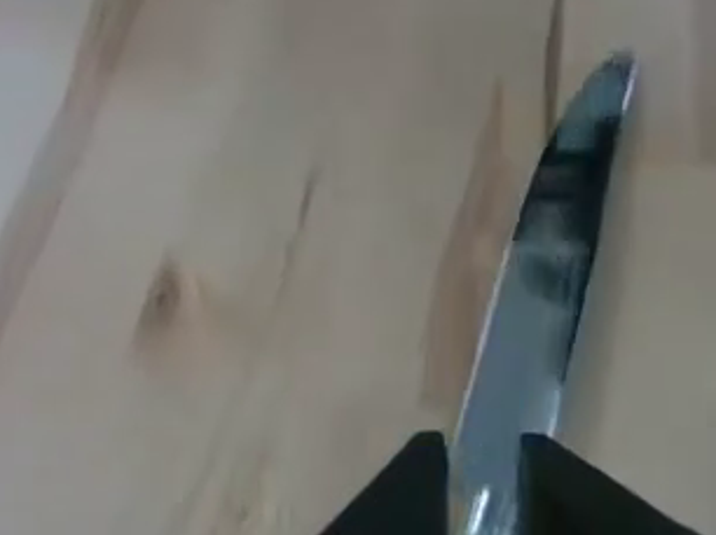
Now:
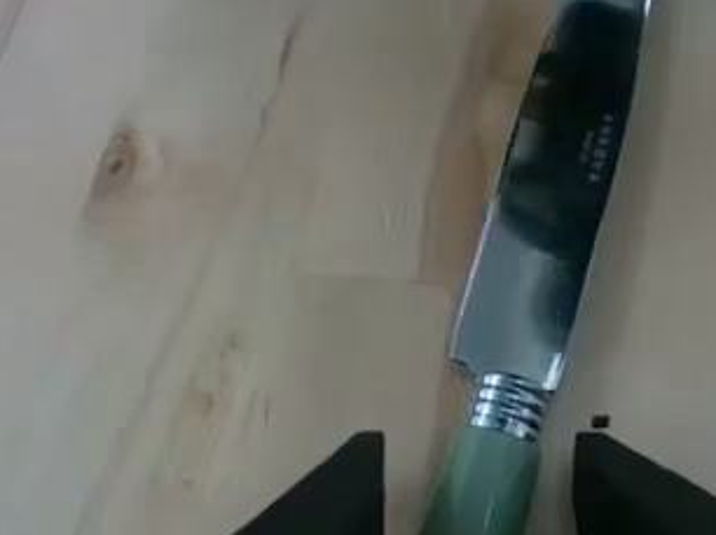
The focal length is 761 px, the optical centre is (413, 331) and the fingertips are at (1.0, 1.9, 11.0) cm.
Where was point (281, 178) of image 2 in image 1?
[304, 313]
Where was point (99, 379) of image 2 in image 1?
[147, 493]
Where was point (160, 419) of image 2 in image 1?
[200, 528]
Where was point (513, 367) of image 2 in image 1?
[502, 474]
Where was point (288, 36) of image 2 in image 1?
[309, 185]
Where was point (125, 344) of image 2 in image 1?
[169, 461]
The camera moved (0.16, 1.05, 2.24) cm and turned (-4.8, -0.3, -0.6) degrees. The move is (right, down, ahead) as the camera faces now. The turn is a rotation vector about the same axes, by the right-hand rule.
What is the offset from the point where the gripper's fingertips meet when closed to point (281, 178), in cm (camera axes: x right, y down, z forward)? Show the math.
Same point in image 1: (304, 313)
Lens distortion: small
With the camera's turn undone = (304, 313) rotated by (4.8, 0.3, 0.6) degrees = (308, 248)
Disparity in y = 248 - 178 = 70 px
Pixels from centre = 248 - 331 = -83 px
Depth = (focal length × move down - pixels from centre × move ahead) / disparity = (761 × 1.05 - (-83) × 2.24) / 70 = (799.05 - (-185.92)) / 70 = 984.97 / 70 = 14.1 cm
Right of the camera = (x - centre x) × depth / focal length = (281 - 413) × 14.1 / 761 = -2.4 cm
Down from the camera = (y - centre y) × depth / focal length = (178 - 331) × 14.1 / 761 = -2.8 cm
From the fingertips = (right, down, depth) - fingertips = (-2.4, -2.8, 14.1) - (1.0, 1.9, 11.0) = (-3.4, -4.7, 3.1) cm
Between the fingers? no
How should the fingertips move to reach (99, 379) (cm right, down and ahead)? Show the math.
Same point in image 1: (147, 493)
Lens distortion: small
With the camera's turn undone = (147, 493) rotated by (4.8, 0.3, 0.6) degrees = (154, 424)
Disparity in x = 154 - 99 = 55 px
Pixels from centre = 154 - 413 = -259 px
Depth = (focal length × move right - pixels from centre × move ahead) / disparity = (761 × 0.16 - (-259) × 2.24) / 55 = (121.76 - (-580.16)) / 55 = 701.92 / 55 = 12.8 cm
Right of the camera = (x - centre x) × depth / focal length = (99 - 413) × 12.8 / 761 = -5.3 cm
Down from the camera = (y - centre y) × depth / focal length = (379 - 331) × 12.8 / 761 = 0.8 cm
From the fingertips = (right, down, depth) - fingertips = (-5.3, 0.8, 12.8) - (1.0, 1.9, 11.0) = (-6.3, -1.1, 1.8) cm
Between the fingers? no
